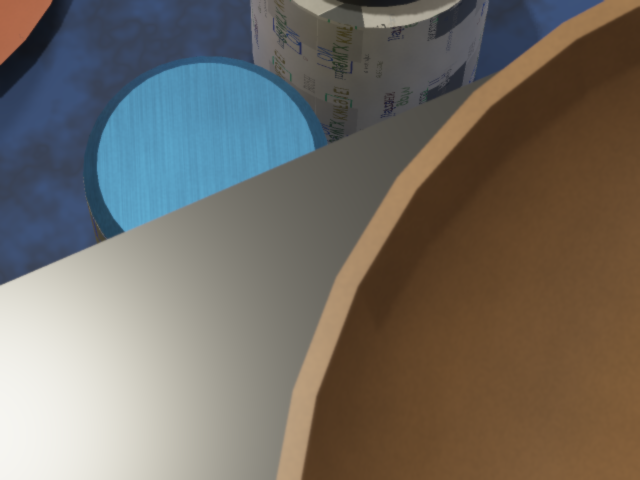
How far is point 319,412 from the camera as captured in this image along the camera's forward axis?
0.264 m

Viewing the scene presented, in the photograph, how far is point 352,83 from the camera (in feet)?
2.093

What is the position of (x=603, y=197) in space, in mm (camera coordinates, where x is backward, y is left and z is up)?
(-300, -41, 6)

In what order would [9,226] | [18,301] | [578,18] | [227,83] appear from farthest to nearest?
[9,226] > [227,83] > [18,301] > [578,18]

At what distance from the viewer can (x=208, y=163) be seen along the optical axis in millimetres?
555

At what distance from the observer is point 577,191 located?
0.298 metres

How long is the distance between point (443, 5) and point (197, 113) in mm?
87

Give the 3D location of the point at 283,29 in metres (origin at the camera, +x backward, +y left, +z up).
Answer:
(-0.628, 0.011, 0.063)

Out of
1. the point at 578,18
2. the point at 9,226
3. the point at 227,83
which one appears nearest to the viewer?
the point at 578,18

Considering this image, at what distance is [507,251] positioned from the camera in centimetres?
29.4

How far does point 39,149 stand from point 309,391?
43.8 centimetres

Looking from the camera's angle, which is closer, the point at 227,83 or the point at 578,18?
the point at 578,18

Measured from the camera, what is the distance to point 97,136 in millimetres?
559

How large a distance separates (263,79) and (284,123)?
14 millimetres

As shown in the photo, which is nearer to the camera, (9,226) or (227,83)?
(227,83)

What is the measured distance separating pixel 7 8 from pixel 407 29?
155 millimetres

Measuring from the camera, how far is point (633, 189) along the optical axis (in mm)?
302

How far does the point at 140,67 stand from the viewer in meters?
0.700

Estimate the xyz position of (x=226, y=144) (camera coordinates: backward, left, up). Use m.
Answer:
(-0.557, 0.025, 0.025)

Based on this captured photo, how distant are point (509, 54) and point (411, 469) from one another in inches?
17.01

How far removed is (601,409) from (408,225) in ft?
0.163

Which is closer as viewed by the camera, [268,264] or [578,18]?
[578,18]

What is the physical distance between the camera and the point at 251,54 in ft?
2.305
